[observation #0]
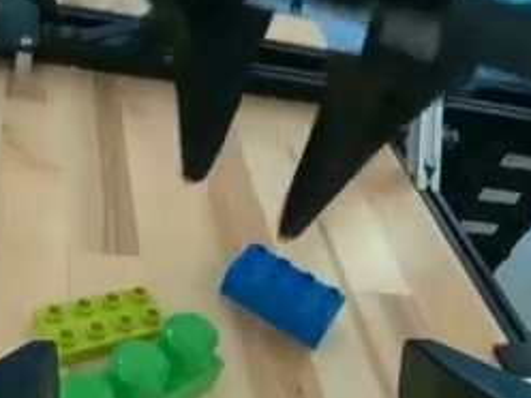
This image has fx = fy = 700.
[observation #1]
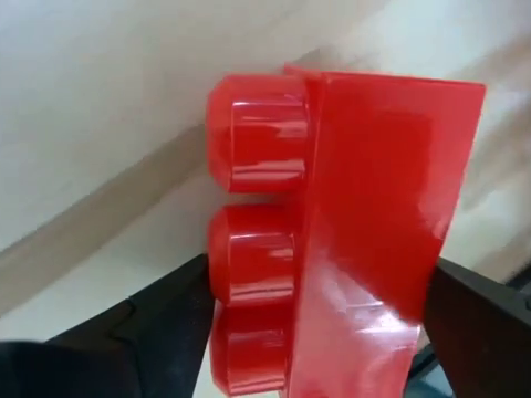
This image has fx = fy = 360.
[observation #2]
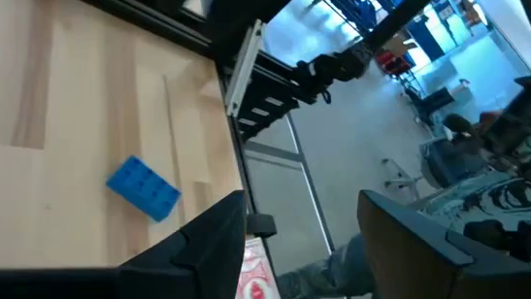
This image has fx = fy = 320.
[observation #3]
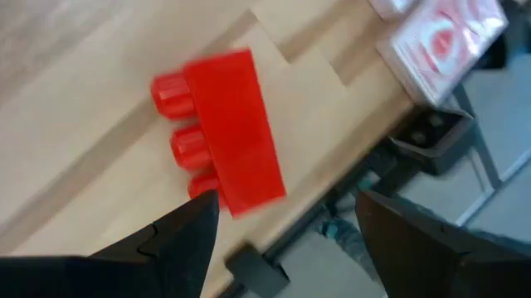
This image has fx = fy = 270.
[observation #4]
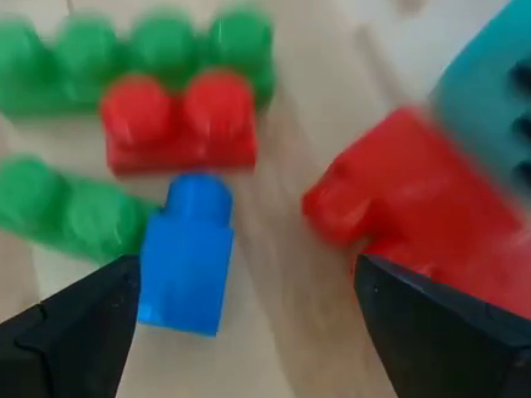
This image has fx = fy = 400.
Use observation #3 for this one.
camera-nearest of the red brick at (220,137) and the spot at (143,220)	the red brick at (220,137)
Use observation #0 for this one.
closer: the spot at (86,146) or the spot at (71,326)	the spot at (71,326)
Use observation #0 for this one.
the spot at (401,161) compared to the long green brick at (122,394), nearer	the long green brick at (122,394)
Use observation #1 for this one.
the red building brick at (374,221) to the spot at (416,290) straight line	25 mm
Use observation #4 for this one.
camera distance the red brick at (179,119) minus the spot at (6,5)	-37 mm
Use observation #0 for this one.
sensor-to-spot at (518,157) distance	707 mm
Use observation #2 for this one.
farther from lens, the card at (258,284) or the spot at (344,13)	the spot at (344,13)
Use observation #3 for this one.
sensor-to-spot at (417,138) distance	200 mm
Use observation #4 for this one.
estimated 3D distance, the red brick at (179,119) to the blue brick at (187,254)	53 mm
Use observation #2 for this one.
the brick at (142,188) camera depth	305 mm
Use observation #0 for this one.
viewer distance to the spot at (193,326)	326 mm
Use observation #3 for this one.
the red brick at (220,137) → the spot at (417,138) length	147 mm
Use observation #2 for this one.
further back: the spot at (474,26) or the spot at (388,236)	the spot at (474,26)
